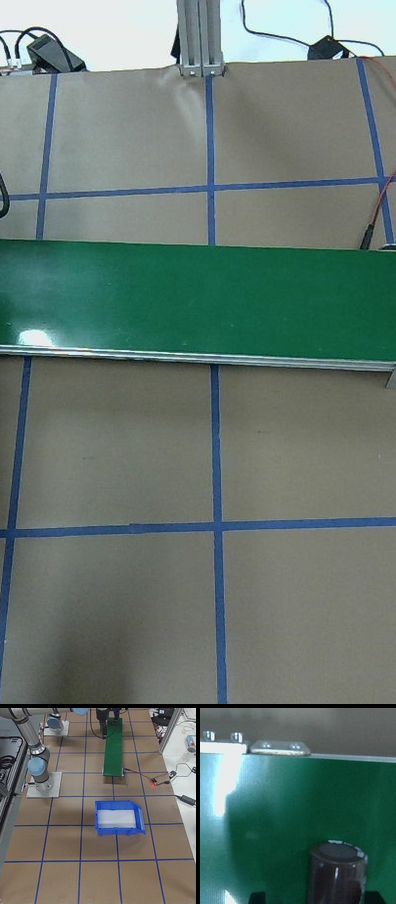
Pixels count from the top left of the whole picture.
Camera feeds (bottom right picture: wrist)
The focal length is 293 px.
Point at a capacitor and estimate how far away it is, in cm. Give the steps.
Location: (335, 897)
Edge pixels: (306, 894), (362, 899)
Apparent size = sqrt((362 - 306)^2 + (899 - 894)^2) = 56 px
Real size ≈ 2.9 cm
Distance = focal length * real size / apparent size = 293 * 2.9 / 56 = 15.2 cm
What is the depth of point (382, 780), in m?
0.16
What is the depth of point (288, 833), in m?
0.17
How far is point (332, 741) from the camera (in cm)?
22.1
